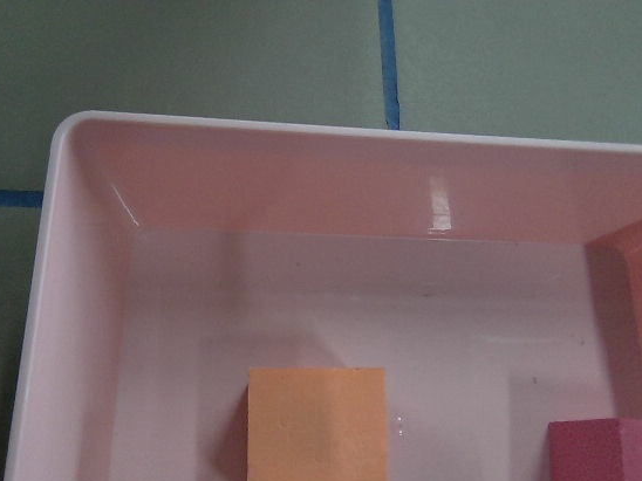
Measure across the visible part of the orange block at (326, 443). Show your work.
Real size ≈ 5.9 cm
Opposite edges: (248, 443), (386, 443)
Size in the image = 386 - 248 = 138 px
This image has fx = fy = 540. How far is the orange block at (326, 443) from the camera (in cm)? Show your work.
Depth = focal length × real size / size in the image = 540 × 5.9 / 138 = 23.1 cm
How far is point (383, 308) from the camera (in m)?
0.318
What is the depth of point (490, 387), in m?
0.312
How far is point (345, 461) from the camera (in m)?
0.234
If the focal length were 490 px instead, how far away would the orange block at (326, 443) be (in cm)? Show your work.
Depth = focal length × real size / size in the image = 490 × 5.9 / 138 = 20.9 cm
